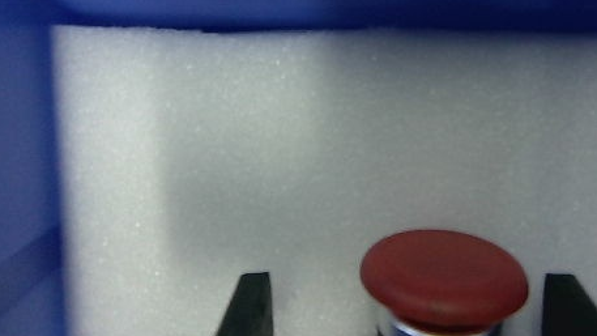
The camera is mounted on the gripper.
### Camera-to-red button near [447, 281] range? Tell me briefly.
Close to 13.1 cm.

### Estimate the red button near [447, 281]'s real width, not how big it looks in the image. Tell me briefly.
The red button near [447, 281]: about 3.7 cm.

